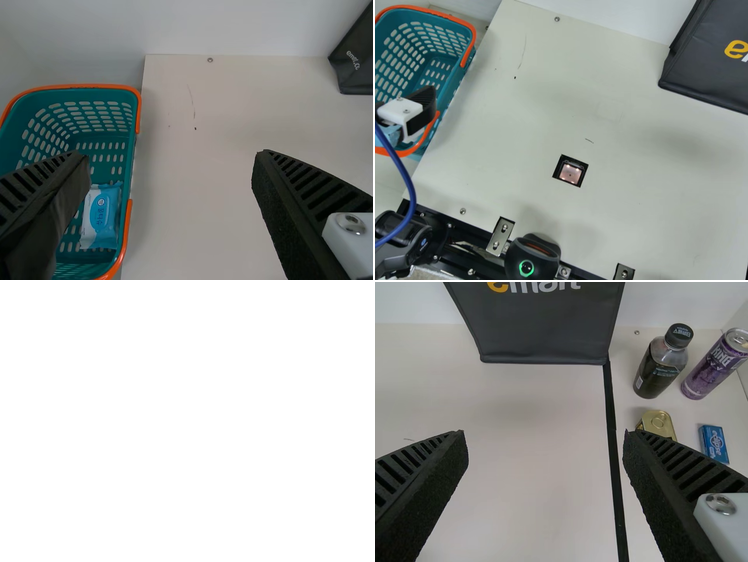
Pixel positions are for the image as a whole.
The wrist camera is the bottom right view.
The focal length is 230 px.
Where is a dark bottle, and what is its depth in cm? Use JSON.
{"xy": [661, 361], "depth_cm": 39.9}
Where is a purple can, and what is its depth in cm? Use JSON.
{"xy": [716, 363], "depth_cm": 40.4}
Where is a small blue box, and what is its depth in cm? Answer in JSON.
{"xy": [714, 443], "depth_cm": 44.2}
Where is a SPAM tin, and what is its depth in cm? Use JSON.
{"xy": [658, 424], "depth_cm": 43.0}
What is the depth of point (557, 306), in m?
0.403
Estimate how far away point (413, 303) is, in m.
0.537
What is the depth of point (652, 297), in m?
0.523
